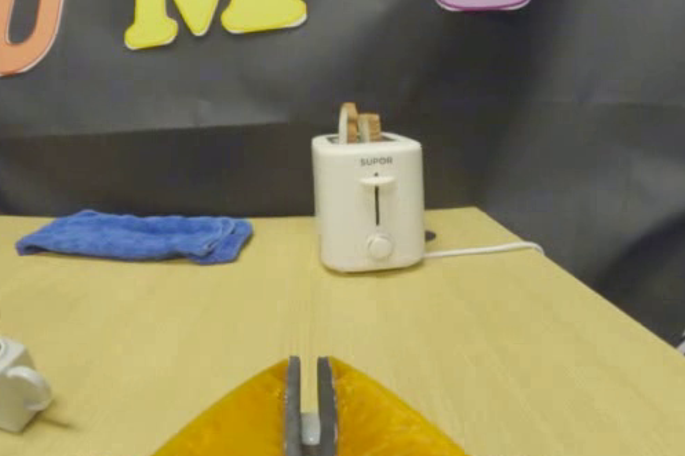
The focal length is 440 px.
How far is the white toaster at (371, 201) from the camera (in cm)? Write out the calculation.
Actual size ≈ 12.8 cm
Opposite edges: (314, 205), (423, 199)
Size in the image = √((423 - 314)² + (205 - 199)²) = 109 px
Depth = focal length × actual size / size in the image = 440 × 12.8 / 109 = 51.7 cm
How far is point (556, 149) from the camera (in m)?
0.656
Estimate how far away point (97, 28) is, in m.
0.788
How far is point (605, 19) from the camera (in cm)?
57.2
